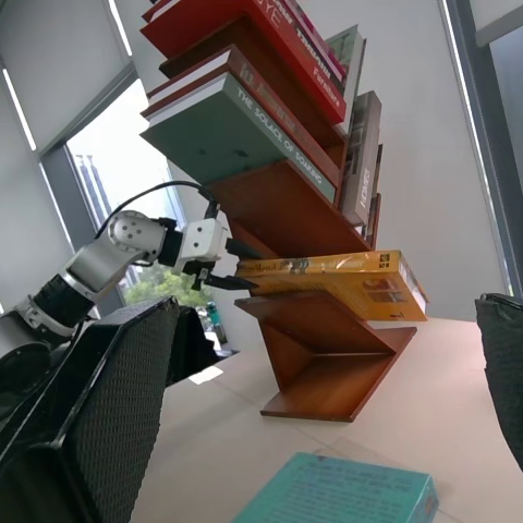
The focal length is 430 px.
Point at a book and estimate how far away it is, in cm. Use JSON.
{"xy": [376, 283], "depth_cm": 50.8}
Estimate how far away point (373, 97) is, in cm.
68.5
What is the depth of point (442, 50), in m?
0.816
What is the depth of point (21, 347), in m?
0.475
